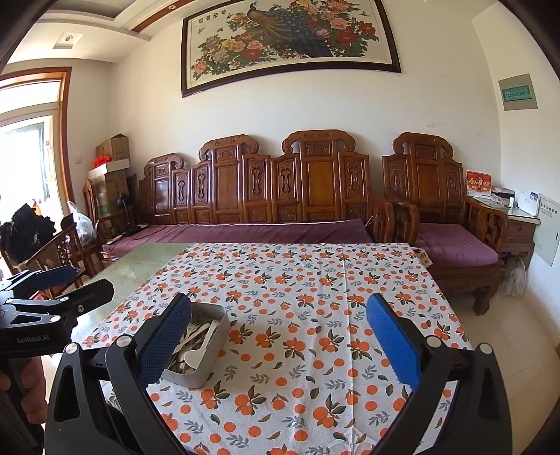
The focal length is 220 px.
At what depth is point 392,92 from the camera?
116.3 centimetres

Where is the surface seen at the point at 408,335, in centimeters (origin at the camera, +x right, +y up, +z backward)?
(5.6, -4.2, -7.3)

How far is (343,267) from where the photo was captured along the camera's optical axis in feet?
2.287

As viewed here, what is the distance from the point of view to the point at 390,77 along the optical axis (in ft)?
3.669

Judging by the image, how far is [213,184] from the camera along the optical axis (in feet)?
5.422

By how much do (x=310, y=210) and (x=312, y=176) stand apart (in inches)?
9.56

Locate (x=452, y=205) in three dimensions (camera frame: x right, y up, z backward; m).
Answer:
(1.291, 0.225, -1.204)

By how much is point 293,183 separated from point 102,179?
5.975ft

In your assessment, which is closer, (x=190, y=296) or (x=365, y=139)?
(x=190, y=296)

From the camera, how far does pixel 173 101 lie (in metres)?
1.534

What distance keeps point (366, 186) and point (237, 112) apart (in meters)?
1.136

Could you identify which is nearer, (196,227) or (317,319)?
(317,319)

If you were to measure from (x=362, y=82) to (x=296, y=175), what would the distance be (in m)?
0.894

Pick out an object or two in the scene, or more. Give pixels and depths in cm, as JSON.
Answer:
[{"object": "tin", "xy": [201, 375], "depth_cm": 32.1}]

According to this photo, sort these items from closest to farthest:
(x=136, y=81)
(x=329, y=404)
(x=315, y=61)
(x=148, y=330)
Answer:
(x=148, y=330) → (x=329, y=404) → (x=315, y=61) → (x=136, y=81)

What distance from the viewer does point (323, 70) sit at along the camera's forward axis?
4.023ft

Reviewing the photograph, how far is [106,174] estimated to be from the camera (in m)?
1.512

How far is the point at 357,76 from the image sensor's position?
1183 millimetres
